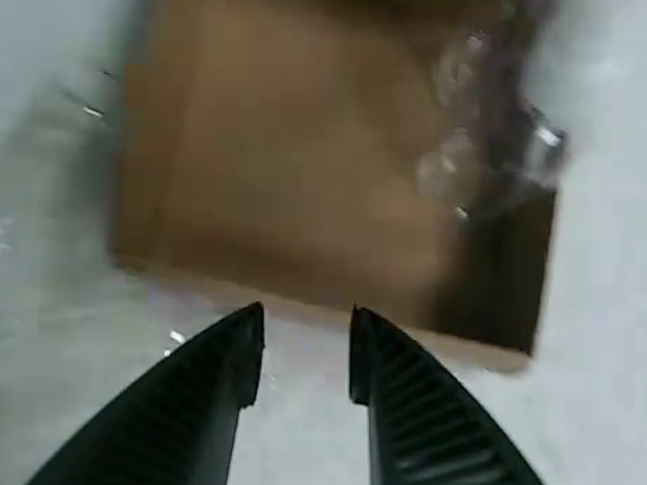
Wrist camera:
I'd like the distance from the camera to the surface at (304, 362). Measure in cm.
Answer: It's about 26.3 cm away.
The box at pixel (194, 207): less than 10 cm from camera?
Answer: No
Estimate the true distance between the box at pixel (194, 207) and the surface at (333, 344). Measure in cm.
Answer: Roughly 8.4 cm.
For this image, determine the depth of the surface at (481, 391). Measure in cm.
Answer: 26.5 cm, roughly.
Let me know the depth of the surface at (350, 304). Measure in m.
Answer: The surface at (350, 304) sits about 0.266 m away.
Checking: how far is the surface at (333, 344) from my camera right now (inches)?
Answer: Estimated at 10.5 in.
